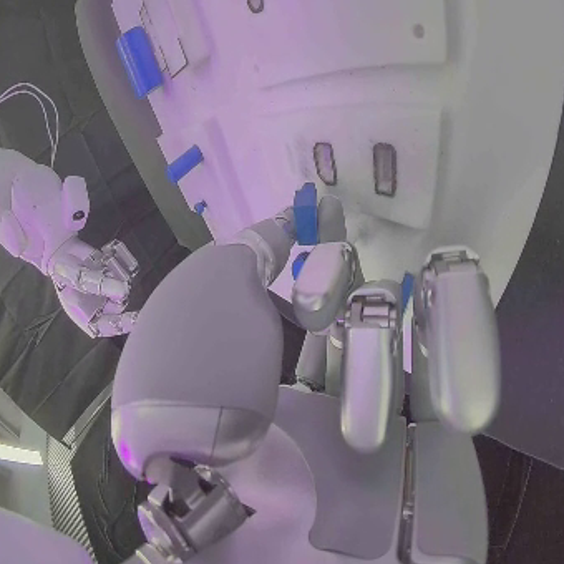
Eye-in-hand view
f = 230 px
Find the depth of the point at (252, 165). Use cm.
~18.2 cm
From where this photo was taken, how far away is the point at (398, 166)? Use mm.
~96 mm
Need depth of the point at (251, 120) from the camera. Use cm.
~14.8 cm
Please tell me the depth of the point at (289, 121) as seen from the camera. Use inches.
~4.9 in
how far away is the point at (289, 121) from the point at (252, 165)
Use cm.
~6.5 cm
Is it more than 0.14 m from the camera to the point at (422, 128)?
no
